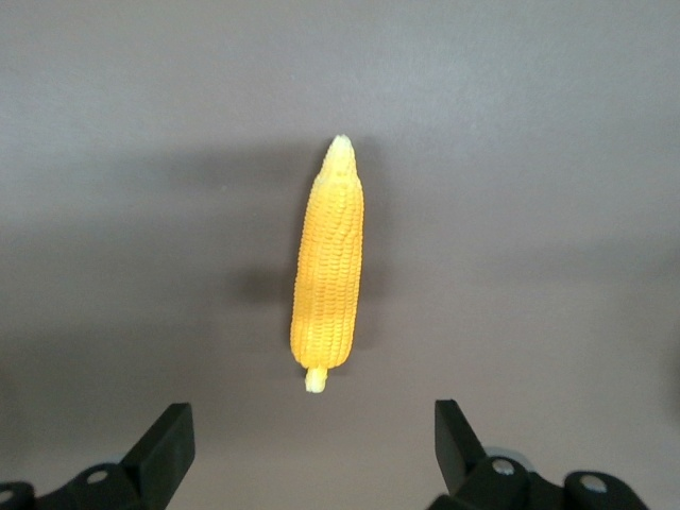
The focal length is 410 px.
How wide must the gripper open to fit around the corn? I'd put it at 0.05 metres.
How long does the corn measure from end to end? Looks like 0.20 metres.
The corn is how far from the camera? About 0.30 metres from the camera.
